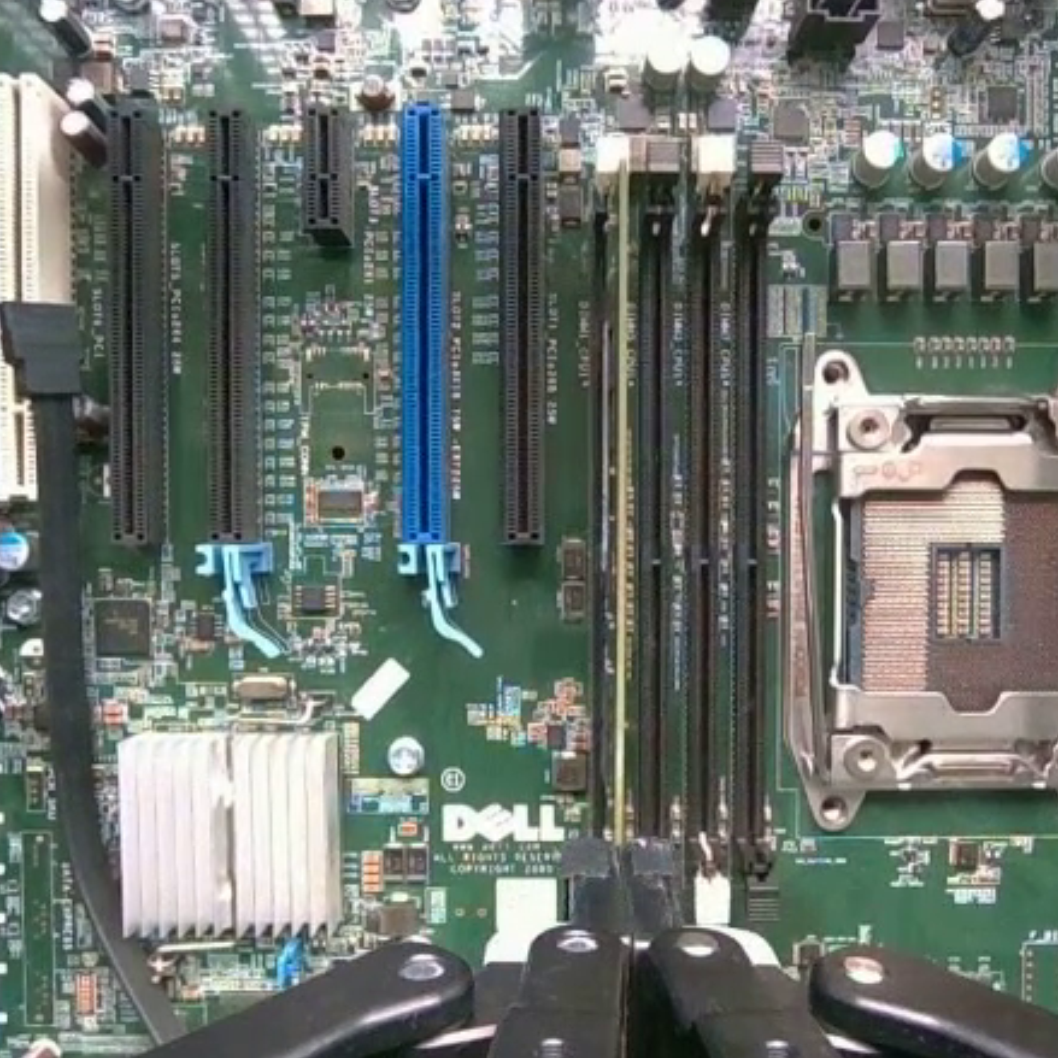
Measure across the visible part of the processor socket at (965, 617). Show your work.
Physical span ≈ 8.3 cm
Edges: (965, 398), (965, 789)
Apparent span = 789 - 398 = 391 px
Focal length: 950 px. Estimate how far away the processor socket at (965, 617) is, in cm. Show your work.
Distance from the camera = focal length · physical span / apparent span = 950 · 8.3 / 391 = 20.2 cm
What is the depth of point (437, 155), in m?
0.195
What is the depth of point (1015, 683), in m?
0.203
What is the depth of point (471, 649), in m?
0.190
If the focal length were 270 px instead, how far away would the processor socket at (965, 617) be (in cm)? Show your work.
Distance from the camera = focal length · physical span / apparent span = 270 · 8.3 / 391 = 5.7 cm
